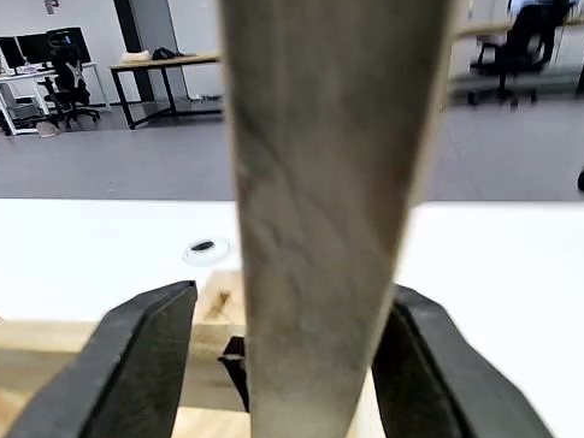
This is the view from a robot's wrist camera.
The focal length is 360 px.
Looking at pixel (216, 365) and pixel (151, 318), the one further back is pixel (216, 365).
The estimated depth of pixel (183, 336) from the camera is 9cm.
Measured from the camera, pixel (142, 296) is 8cm away.
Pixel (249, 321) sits 7cm from the camera.
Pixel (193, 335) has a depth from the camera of 10cm.
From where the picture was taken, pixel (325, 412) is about 8cm away.
